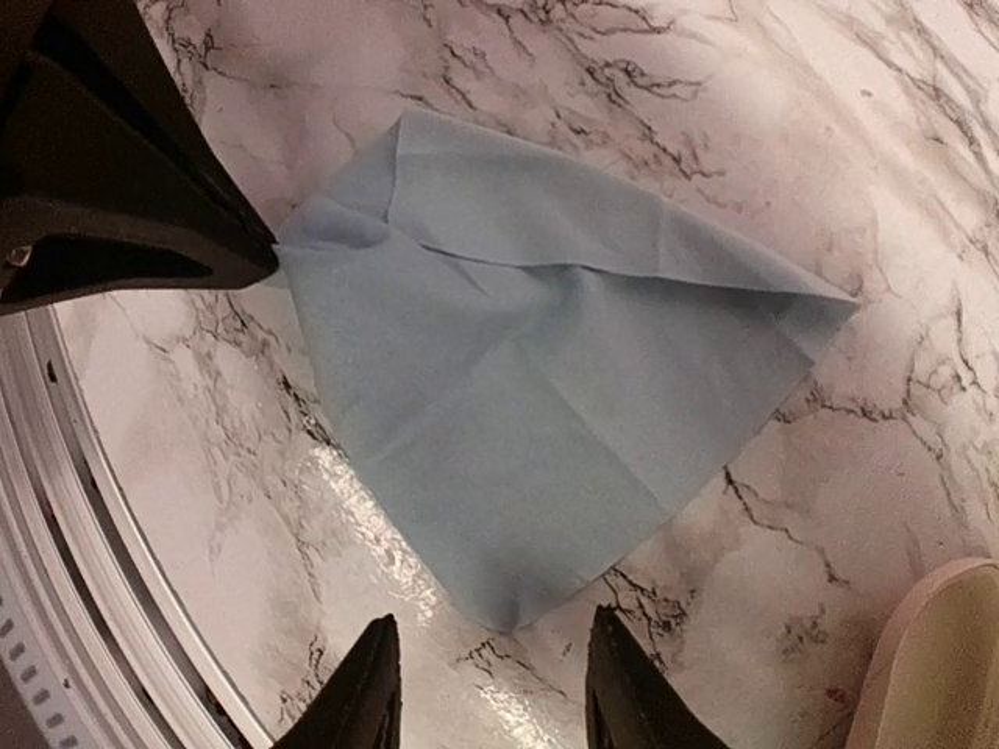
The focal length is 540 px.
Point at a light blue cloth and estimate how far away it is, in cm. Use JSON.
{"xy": [547, 350], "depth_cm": 13.5}
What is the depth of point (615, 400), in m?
0.132
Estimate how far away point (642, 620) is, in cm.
12.4
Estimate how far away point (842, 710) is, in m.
0.113
